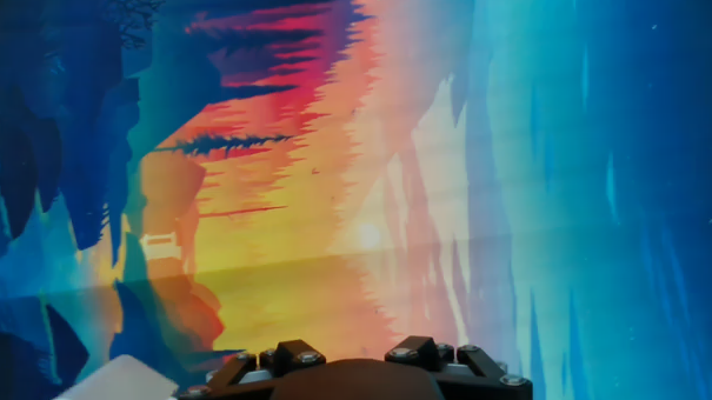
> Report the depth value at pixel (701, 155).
around 47.0 centimeters
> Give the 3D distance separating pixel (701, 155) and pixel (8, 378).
around 61.9 centimeters
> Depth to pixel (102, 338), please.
around 43.7 centimeters
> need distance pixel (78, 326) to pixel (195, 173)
around 15.7 centimeters
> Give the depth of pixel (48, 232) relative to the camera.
around 43.5 centimeters
